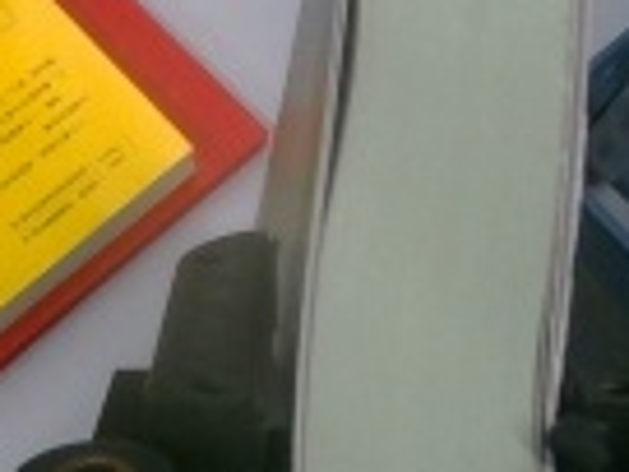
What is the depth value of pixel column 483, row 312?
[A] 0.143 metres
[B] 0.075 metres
B
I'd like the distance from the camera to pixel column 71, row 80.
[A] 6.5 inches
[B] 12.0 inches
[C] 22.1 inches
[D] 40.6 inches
B
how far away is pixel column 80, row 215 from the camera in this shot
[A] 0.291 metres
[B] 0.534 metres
A
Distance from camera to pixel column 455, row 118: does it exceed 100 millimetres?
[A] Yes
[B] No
B
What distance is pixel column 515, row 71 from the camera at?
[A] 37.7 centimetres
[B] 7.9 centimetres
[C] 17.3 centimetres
B
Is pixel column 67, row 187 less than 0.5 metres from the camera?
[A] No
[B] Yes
B
